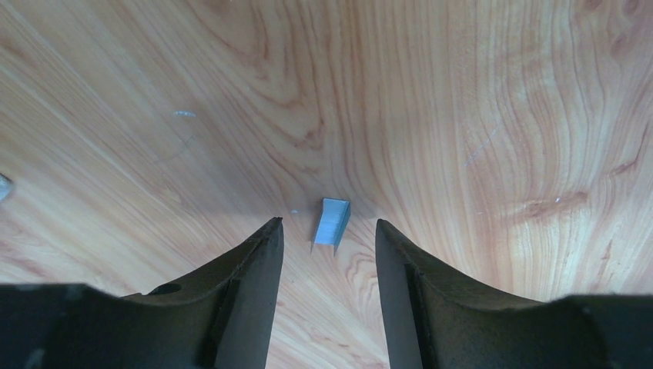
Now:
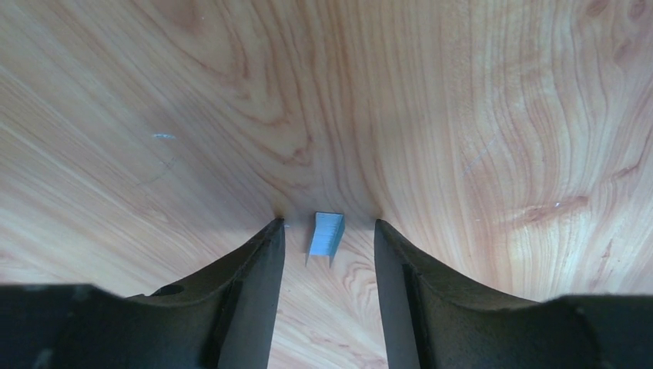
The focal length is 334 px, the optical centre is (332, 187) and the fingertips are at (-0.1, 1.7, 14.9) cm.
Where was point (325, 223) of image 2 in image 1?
[331, 210]
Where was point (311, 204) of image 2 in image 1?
[319, 189]
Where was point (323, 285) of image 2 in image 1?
[325, 277]
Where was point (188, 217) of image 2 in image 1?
[200, 198]
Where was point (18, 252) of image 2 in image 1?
[34, 228]
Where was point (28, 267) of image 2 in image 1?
[43, 245]
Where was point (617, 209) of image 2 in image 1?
[617, 207]
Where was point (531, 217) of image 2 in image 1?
[532, 212]
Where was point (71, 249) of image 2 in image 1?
[84, 226]
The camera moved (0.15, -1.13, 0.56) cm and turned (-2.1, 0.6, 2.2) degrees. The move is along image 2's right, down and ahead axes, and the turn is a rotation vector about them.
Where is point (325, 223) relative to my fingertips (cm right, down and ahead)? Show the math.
In image 1: (331, 210)
Lens distortion: small
Without the rotation = (331, 210) rotated by (2.1, -0.6, -2.2) degrees = (328, 198)
Parallax in y = 198 - 223 = -25 px
Pixels from centre = 198 - 187 = 11 px
Depth = (focal length * move down - pixels from centre * move ahead) / parallax = (334 * (-1.13) - 11 * 0.56) / (-25) = (-377.42 - 6.16) / (-25) = -383.58 / (-25) = 15.3 cm
Right of the camera = (x - centre x) * depth / focal length = (325 - 332) * 15.3 / 334 = -0.3 cm
Down from the camera = (y - centre y) * depth / focal length = (223 - 187) * 15.3 / 334 = 1.6 cm
From the fingertips = (right, down, depth) - fingertips = (-0.3, 1.6, 15.3) - (-0.1, 1.7, 14.9) = (-0.2, -0.1, 0.4) cm
Between the fingers? yes
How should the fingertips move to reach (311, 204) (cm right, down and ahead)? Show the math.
In image 1: (319, 189)
Lens distortion: small
Without the rotation = (319, 189) rotated by (2.1, -0.6, -2.2) degrees = (315, 177)
Parallax in y = 177 - 204 = -27 px
Pixels from centre = 177 - 187 = -10 px
Depth = (focal length * move down - pixels from centre * move ahead) / parallax = (334 * (-1.13) - (-10) * 0.56) / (-27) = (-377.42 - (-5.6)) / (-27) = -371.82 / (-27) = 13.8 cm
Right of the camera = (x - centre x) * depth / focal length = (311 - 332) * 13.8 / 334 = -0.9 cm
Down from the camera = (y - centre y) * depth / focal length = (204 - 187) * 13.8 / 334 = 0.7 cm
From the fingertips = (right, down, depth) - fingertips = (-0.9, 0.7, 13.8) - (-0.1, 1.7, 14.9) = (-0.8, -1.0, -1.1) cm
Between the fingers? maybe
